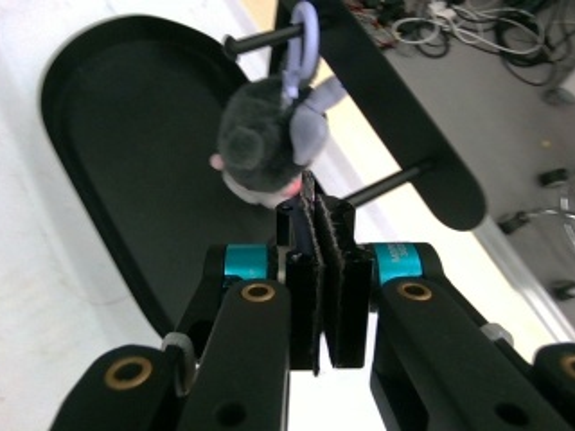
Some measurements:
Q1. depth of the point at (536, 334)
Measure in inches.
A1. 13.6 in

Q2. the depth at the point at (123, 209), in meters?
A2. 0.291 m

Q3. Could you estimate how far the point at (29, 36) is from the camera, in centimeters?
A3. 32.3 cm

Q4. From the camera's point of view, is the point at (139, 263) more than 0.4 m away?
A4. No

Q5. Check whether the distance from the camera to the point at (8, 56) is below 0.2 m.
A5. No

